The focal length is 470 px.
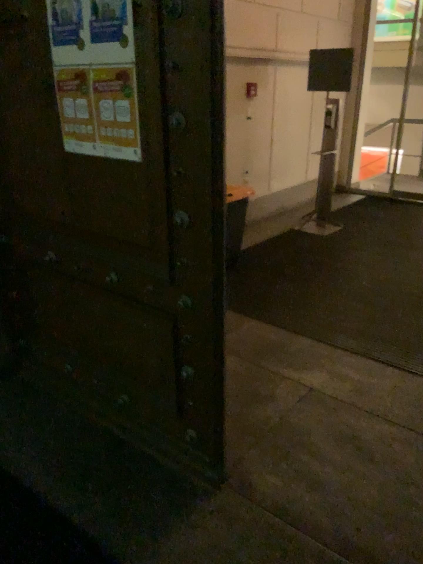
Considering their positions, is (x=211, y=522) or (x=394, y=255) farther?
(x=394, y=255)

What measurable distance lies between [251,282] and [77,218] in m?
2.10

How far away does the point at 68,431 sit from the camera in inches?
84.4

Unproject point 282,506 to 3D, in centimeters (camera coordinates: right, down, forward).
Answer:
(27, 86, 177)

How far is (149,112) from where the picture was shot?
1536 millimetres

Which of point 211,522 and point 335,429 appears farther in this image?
point 335,429

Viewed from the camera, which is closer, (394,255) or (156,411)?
(156,411)

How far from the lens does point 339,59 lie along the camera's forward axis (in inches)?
191

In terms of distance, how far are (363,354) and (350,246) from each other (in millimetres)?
2057

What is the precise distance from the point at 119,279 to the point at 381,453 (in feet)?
4.40

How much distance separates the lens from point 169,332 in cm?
180

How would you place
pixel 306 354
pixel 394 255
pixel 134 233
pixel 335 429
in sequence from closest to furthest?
1. pixel 134 233
2. pixel 335 429
3. pixel 306 354
4. pixel 394 255

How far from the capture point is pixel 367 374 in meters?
2.59

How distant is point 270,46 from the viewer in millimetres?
4934

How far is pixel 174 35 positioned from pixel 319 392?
1.81 m

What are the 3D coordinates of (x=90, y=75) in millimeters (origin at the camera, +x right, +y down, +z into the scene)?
(-413, -690, 1624)

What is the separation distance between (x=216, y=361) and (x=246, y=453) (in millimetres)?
619

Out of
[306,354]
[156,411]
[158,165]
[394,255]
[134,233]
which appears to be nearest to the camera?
[158,165]

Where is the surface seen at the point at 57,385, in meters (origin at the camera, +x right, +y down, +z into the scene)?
(-0.77, 0.55, 2.38)

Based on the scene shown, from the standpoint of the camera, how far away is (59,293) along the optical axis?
2.24 metres

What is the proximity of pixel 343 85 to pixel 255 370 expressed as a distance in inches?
140

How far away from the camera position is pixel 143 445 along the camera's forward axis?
79.3 inches

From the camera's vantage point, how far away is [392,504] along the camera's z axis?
1.79 m
